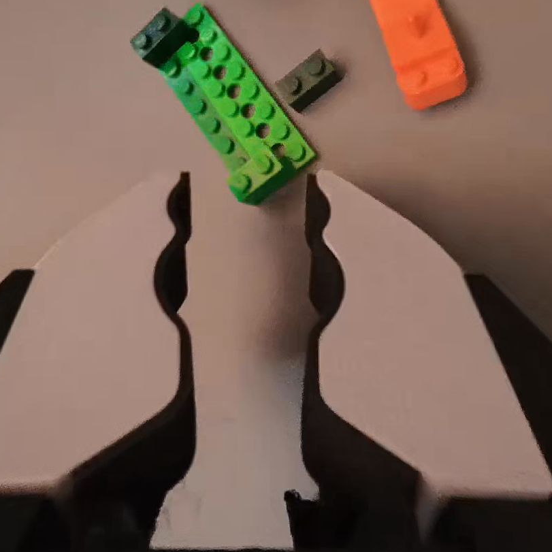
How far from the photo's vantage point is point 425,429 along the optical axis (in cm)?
7.3

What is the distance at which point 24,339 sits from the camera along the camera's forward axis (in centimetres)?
8.0

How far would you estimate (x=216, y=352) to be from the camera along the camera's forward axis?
0.559 feet

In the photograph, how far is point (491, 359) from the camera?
82 mm

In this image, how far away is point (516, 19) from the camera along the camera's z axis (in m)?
0.139

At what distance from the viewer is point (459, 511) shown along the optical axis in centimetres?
6.6

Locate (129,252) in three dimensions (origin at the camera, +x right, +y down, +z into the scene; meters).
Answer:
(-0.027, -0.005, 0.097)

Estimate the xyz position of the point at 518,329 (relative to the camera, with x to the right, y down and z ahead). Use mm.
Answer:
(36, 7, 87)

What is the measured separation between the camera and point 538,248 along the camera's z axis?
141mm

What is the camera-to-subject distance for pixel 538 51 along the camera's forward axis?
0.138 meters

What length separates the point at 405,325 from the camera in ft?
0.283
